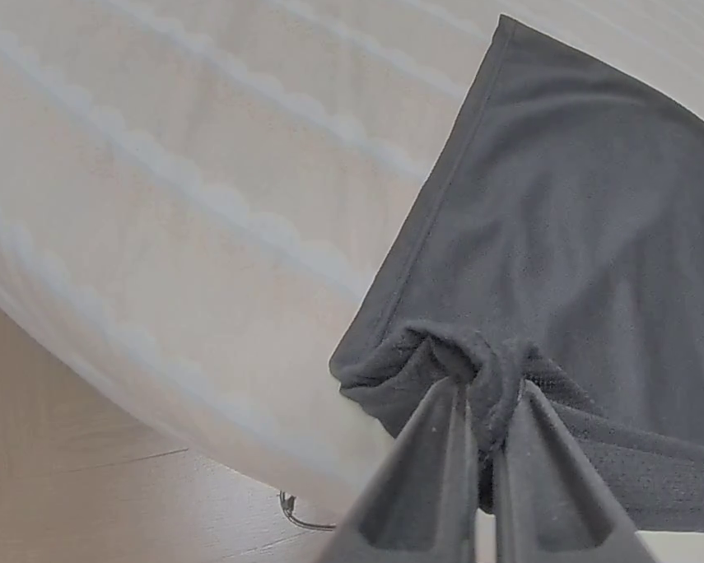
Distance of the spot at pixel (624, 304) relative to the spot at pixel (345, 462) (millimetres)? It's about 164 mm.
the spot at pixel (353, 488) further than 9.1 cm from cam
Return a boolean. True
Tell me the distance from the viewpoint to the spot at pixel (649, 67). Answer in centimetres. 31.8 cm.
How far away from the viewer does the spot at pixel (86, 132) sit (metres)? 0.214 m or so.
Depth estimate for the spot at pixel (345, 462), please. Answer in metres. That's 0.186 m.
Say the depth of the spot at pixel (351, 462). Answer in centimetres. Somewhere near 18.6 cm.
